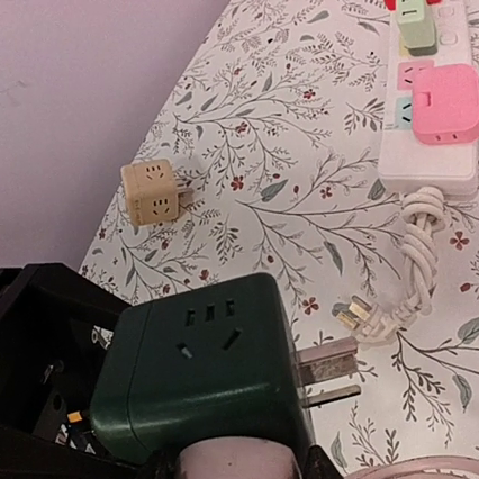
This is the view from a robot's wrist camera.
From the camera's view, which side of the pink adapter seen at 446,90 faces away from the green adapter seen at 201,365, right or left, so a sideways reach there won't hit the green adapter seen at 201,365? Right.
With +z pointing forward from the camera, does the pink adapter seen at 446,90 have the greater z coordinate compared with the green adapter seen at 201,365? Yes.
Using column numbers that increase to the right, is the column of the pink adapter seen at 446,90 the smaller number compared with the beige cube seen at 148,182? No.
